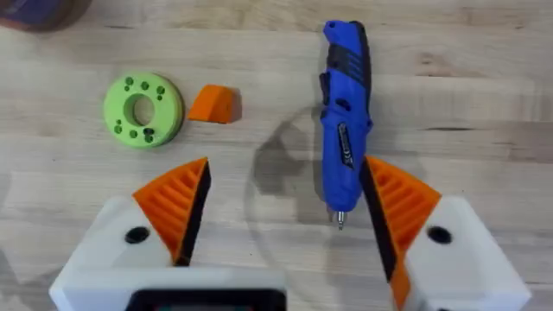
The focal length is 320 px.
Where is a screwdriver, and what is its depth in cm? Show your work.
Location: (343, 121)
Edges: (344, 20), (347, 211)
Size in the image = √((347 - 344)² + (211 - 20)²) = 191 px
Actual size ≈ 20.1 cm
Depth = focal length × actual size / size in the image = 320 × 20.1 / 191 = 33.7 cm
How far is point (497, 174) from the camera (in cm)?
36.1
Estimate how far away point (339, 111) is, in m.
0.33
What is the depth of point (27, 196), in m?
0.40
